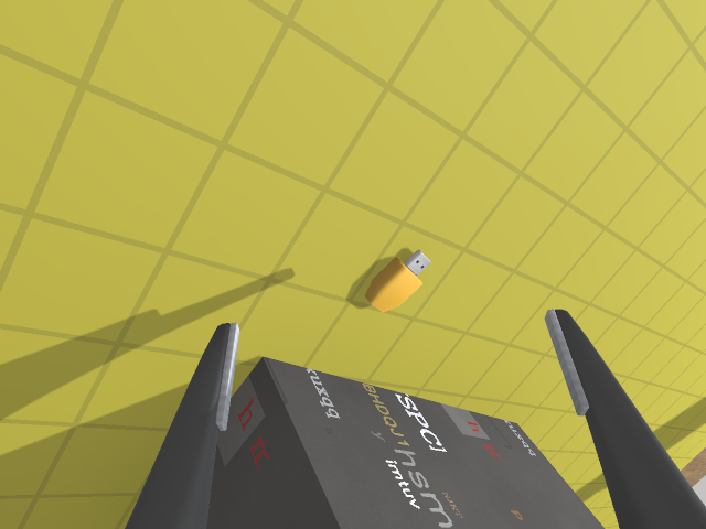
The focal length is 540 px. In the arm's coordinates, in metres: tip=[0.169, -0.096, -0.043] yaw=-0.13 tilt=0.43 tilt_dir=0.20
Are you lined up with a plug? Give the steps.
Plug: pixel (396, 282)
Where the gripper would land: (342, 254)
Gap right in the image ≈ 0.016 m
Gap up in the image ≈ -0.012 m
Image right, in the arm's axes = (cos(yaw), sin(yaw)) = (cos(-0.13), sin(-0.13)) = (0.992, -0.130)
Image up, in the arm's axes = (-sin(yaw), cos(yaw)) = (0.130, 0.992)
Move = gap right × image right + gap up × image up = 0.016 × (0.992, -0.130) + (-0.012) × (0.130, 0.992) = (0.014, -0.014) m
New position = tip + move = (0.169, -0.096) + (0.014, -0.014) = (0.183, -0.110) m
Distance to move = √(0.014² + (-0.014)²) = 0.01980 m
Lined up (within 0.02 m)? 0.01980 < 0.02, so yes
